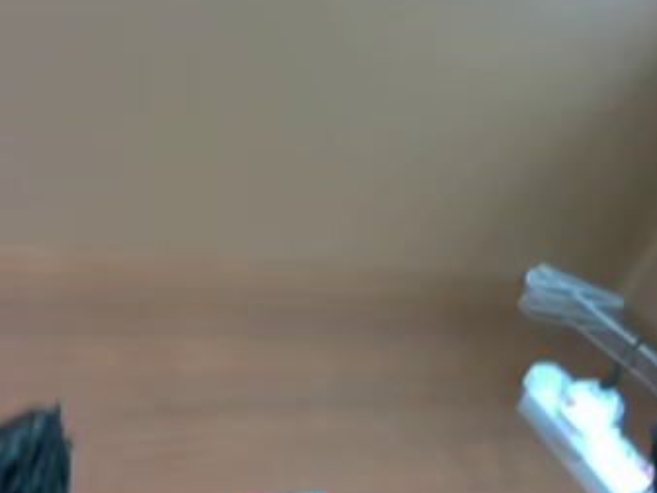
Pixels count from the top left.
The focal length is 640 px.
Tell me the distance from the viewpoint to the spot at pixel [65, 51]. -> Approximately 562 mm.
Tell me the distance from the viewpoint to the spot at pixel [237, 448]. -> Approximately 519 mm.
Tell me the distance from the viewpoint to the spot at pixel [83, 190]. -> Approximately 641 mm.
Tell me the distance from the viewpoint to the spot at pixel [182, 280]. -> Approximately 694 mm.
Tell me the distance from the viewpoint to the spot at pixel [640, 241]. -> Approximately 1041 mm.
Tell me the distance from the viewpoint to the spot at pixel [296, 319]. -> Approximately 699 mm.
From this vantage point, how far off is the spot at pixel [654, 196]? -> Approximately 997 mm.
